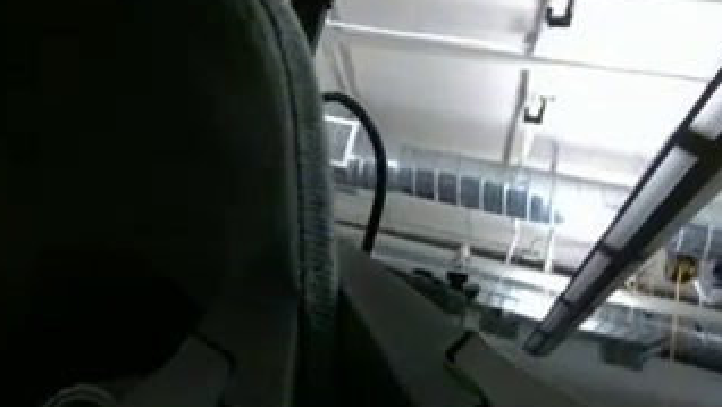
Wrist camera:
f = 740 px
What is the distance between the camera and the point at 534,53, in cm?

About 321.5 centimeters from the camera.

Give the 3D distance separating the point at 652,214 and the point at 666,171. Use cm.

The distance is about 28.5 centimeters.

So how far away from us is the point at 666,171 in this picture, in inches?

It's 97.4 inches away.

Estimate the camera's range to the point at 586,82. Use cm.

332.8 centimeters.

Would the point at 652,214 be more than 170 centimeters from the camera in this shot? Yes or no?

yes

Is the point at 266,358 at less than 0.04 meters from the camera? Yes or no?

no

